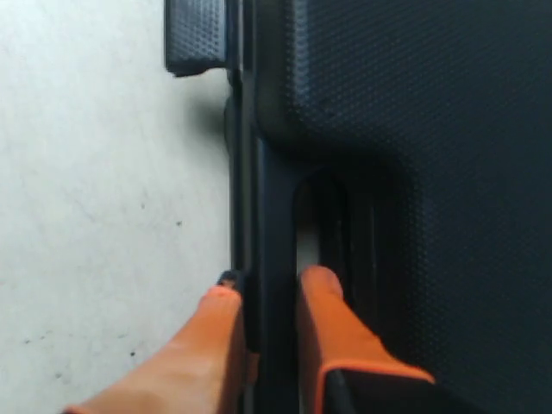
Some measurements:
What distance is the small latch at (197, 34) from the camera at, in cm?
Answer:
It's about 12.4 cm away.
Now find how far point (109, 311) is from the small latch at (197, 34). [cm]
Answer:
The distance is about 9.8 cm.
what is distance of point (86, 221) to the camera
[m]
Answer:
Looks like 0.149 m.
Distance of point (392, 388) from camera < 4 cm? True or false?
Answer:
False
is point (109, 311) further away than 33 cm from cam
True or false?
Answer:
False
